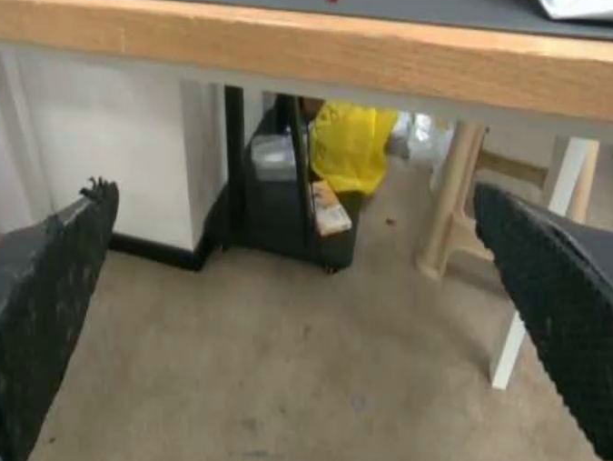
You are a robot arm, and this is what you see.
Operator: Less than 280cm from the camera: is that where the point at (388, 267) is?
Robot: Yes
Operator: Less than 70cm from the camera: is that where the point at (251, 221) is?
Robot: No
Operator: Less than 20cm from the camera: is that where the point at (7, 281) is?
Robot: Yes
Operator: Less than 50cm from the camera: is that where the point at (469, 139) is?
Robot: No
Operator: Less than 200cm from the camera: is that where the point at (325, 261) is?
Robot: Yes
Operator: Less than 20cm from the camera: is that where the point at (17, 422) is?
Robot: Yes
